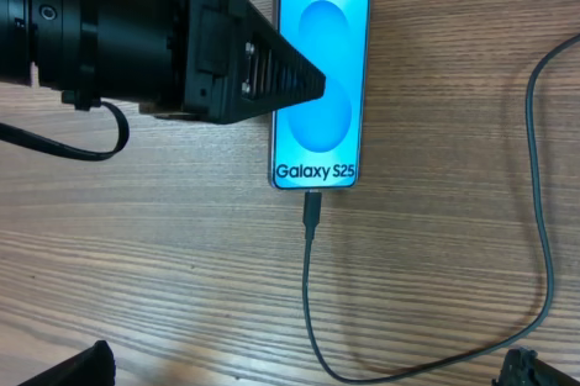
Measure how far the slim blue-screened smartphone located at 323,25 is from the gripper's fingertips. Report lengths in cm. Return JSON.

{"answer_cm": 22.6}

